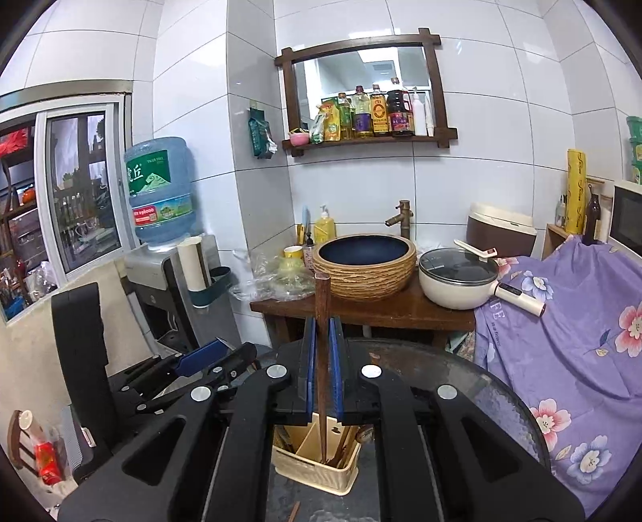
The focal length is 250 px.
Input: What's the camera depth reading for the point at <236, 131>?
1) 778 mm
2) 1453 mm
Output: 1) 778 mm
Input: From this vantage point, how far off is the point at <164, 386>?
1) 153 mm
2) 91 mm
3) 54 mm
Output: 1) 153 mm
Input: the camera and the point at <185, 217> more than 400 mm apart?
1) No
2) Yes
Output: 2) Yes
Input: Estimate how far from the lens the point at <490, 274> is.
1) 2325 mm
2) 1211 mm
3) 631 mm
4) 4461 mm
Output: 3) 631 mm
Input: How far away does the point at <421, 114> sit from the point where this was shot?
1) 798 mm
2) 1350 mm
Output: 1) 798 mm
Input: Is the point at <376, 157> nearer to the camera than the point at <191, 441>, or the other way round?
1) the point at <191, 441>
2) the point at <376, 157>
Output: 1) the point at <191, 441>
